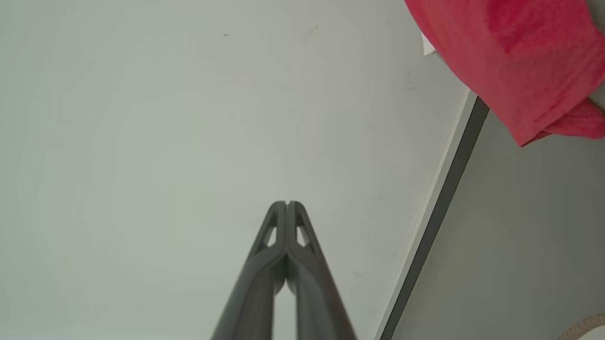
The z-distance from the camera to the surface at (x=593, y=307) is 0.405 m.
The z-distance from the camera to the surface at (x=551, y=296) is 0.471 m.
The z-distance from the camera to the surface at (x=43, y=162) is 0.610 m.
The z-distance from the camera to the surface at (x=412, y=226) is 0.792 m.
The z-distance from the camera to the surface at (x=443, y=66) is 0.618 m.
The z-distance from the camera to the surface at (x=488, y=143) is 0.660 m.
The distance between the lens and the surface at (x=178, y=80) is 0.577 m.
The real-world distance between the surface at (x=551, y=296) and the surface at (x=443, y=66) is approximately 0.481 m.
